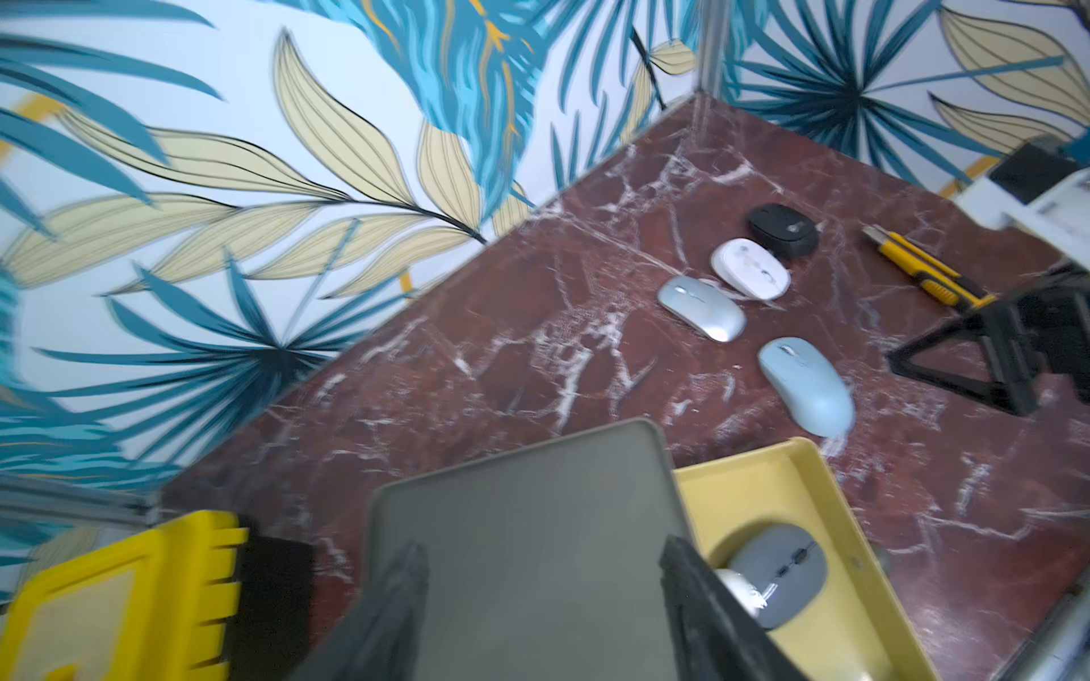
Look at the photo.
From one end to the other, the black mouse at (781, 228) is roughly 96 mm.
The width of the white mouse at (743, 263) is 64 mm.
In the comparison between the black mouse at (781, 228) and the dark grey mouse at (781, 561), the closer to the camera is the dark grey mouse.
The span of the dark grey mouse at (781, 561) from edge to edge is 72 mm.
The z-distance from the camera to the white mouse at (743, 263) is 505 mm.
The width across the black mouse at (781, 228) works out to 66 mm.
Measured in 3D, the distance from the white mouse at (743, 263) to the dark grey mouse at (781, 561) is 327 mm.
